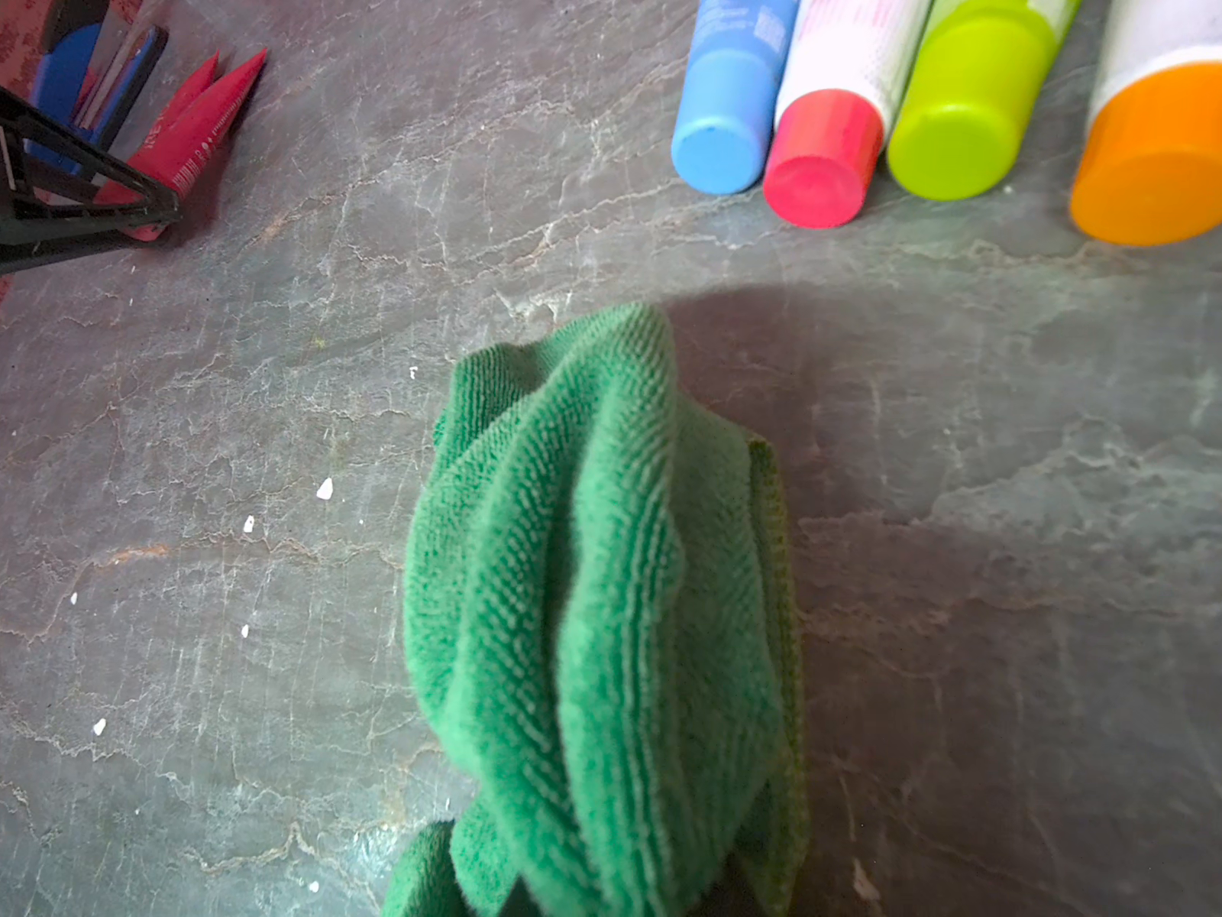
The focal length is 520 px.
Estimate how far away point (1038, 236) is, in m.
0.129
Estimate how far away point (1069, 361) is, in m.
0.120
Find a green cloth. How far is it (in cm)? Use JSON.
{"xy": [606, 737], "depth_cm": 6.0}
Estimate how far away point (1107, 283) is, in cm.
12.1
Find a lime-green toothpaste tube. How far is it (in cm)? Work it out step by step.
Position in the image: (992, 43)
Edge pixels: (915, 63), (1032, 111)
Span in the image = √((1032 − 915)² + (111 − 63)²) = 126 px
True span ≈ 2.9 cm
Distance from the camera = focal length × true span ÷ span in the image = 520 × 2.9 ÷ 126 = 12.0 cm
